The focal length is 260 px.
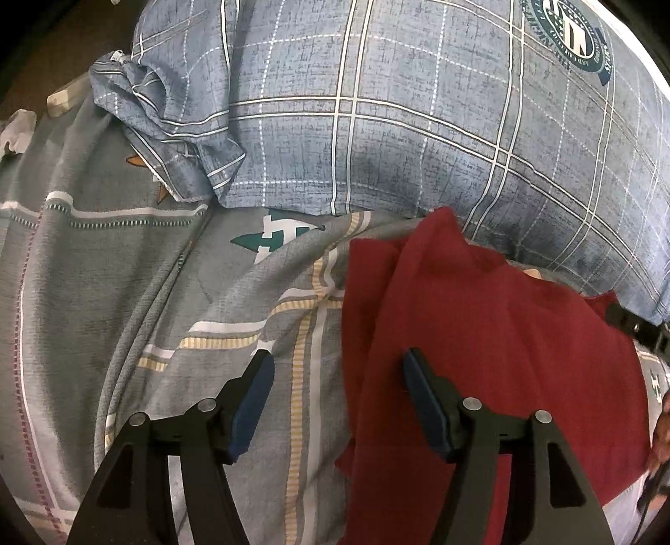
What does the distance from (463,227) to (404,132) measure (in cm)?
11.3

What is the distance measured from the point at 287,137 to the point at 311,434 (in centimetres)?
23.3

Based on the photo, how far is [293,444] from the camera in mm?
116

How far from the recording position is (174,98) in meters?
0.173

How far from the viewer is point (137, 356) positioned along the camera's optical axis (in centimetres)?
12.6

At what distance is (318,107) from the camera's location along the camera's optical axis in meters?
0.196

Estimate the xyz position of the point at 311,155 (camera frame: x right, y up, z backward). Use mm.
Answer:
(-22, 108, -224)

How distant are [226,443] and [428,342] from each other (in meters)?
0.112

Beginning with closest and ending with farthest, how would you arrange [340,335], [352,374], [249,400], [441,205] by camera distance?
[249,400], [352,374], [340,335], [441,205]

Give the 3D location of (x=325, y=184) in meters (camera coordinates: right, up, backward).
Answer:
(-0.010, 0.086, -0.246)

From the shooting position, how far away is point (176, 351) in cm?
12.6

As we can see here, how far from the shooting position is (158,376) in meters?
0.127

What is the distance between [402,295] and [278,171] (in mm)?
174

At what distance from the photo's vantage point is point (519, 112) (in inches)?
6.47

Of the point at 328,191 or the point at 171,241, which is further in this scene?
the point at 328,191

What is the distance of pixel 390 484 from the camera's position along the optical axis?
8.8 centimetres

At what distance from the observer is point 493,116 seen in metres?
0.173

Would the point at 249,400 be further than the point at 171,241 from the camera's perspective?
No

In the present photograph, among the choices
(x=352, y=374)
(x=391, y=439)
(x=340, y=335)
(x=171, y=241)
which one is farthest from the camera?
(x=171, y=241)

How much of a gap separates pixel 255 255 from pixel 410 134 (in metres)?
0.168

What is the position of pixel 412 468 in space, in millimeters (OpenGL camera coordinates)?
(36, -90, -92)

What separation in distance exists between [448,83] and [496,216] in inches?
5.44

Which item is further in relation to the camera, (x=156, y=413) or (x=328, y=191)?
(x=328, y=191)
